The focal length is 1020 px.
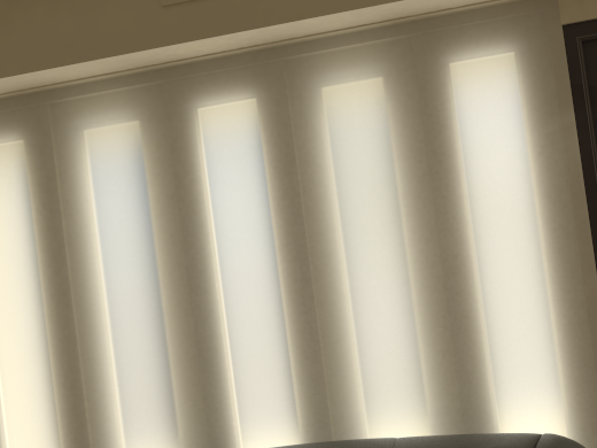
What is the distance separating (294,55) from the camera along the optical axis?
4.38 m

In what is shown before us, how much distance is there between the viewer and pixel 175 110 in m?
4.49

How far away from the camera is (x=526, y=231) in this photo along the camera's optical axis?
4.10 m

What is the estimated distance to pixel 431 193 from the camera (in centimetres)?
420

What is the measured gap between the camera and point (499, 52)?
417 centimetres

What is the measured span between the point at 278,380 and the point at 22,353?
1199mm

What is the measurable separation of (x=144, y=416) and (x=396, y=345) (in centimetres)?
116

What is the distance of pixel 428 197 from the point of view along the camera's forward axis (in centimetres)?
421

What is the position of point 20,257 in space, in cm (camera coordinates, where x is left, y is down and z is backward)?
(126, 15, -464)

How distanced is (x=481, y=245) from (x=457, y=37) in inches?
33.9

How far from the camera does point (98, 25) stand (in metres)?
4.29

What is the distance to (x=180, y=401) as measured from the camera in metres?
4.42

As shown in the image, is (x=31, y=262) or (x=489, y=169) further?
(x=31, y=262)

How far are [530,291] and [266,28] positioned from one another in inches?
59.1

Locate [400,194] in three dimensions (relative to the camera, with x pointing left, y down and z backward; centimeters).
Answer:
(-42, -12, -424)

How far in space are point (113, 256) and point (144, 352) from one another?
44cm

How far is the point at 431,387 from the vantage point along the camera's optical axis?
4.16m

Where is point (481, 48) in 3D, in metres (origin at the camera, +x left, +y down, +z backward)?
(-0.75, -0.71, -4.19)

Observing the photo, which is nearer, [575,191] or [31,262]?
[575,191]

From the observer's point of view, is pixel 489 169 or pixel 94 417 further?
pixel 94 417

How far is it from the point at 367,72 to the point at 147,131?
101 cm
